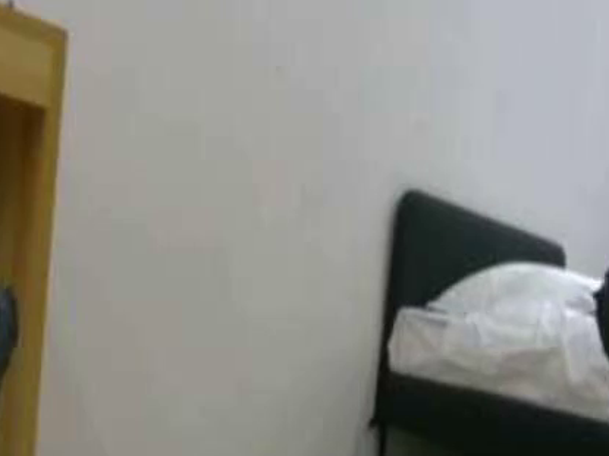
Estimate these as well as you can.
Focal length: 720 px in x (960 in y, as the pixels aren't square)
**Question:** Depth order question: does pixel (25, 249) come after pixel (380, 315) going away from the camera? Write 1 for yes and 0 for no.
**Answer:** 0

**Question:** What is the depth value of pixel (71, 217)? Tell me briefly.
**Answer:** Estimated at 1.71 m.

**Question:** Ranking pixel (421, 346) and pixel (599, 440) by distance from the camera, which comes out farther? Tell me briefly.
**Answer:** Pixel (421, 346) is more distant.

